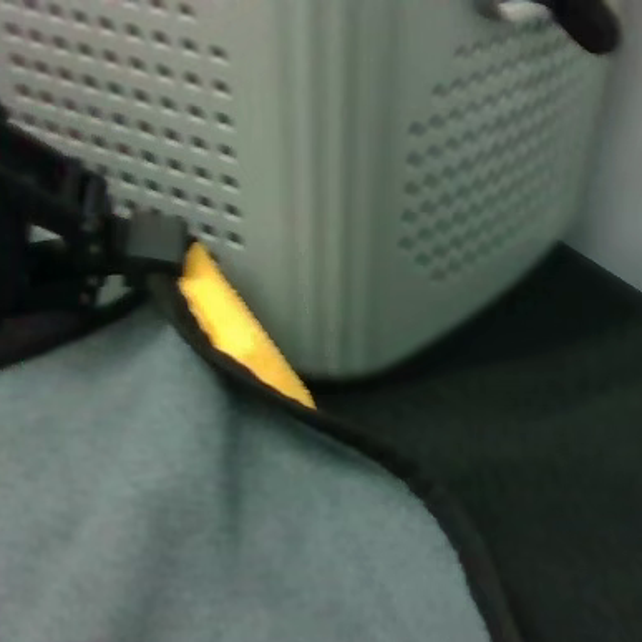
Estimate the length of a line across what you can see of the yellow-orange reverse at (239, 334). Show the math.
Actual span ~ 1.7 cm
Edges: (217, 351), (258, 322)
Apparent span = sqrt((258 - 217)**2 + (351 - 322)**2) = 50 px
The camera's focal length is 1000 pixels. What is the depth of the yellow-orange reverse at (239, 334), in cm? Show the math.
Depth = focal length * actual span / apparent span = 1000 * 1.7 / 50 = 34.0 cm
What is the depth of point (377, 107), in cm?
30.1
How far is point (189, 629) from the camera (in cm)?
26.2
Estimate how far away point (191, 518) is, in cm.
29.3
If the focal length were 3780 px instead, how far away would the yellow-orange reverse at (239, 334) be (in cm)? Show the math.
Depth = focal length * actual span / apparent span = 3780 * 1.7 / 50 = 128.5 cm
